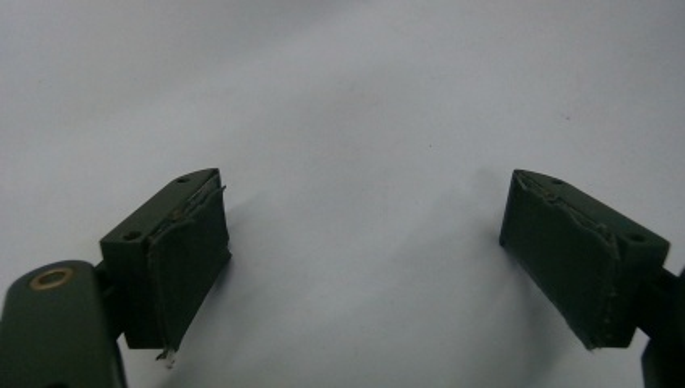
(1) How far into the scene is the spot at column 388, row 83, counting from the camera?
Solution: The spot at column 388, row 83 sits about 5.1in away.
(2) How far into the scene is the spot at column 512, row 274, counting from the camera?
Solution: The spot at column 512, row 274 sits about 3.9in away.
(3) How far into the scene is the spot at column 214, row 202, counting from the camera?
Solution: The spot at column 214, row 202 sits about 3.2in away.
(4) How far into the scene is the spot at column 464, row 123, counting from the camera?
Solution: The spot at column 464, row 123 sits about 4.8in away.
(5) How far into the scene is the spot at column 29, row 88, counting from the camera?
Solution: The spot at column 29, row 88 sits about 4.9in away.
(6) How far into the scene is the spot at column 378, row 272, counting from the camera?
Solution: The spot at column 378, row 272 sits about 3.9in away.
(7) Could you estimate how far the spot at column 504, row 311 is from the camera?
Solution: That's 3.7in.
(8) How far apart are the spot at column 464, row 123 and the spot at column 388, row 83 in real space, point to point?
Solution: That's roughly 1.2in.
